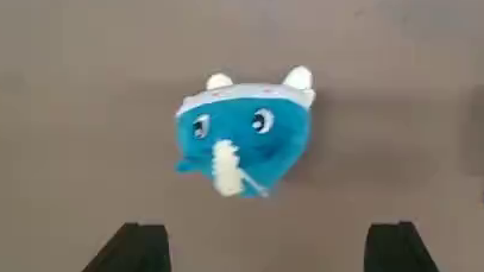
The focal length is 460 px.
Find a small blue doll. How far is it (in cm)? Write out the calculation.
Pixel: (243, 132)
Endpoints: (177, 131), (309, 131)
Apparent span = 309 - 177 = 132 px
Physical span ≈ 13.4 cm
Distance from the camera = focal length × physical span / apparent span = 460 × 13.4 / 132 = 46.7 cm
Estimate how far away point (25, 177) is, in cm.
63.2
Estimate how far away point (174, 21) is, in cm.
59.6
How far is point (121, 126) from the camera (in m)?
0.620
